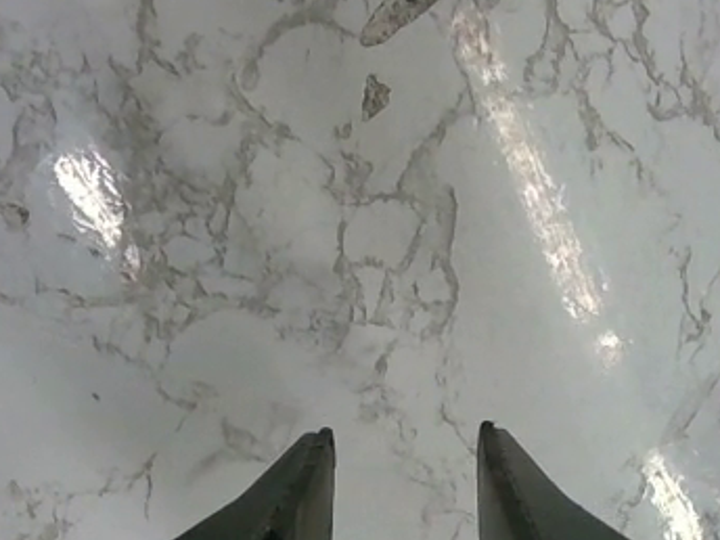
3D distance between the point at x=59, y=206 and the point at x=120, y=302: 0.022 m
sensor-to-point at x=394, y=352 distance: 0.186 m
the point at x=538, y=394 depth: 0.196 m
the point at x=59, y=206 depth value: 0.165 m
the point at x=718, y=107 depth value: 0.183 m
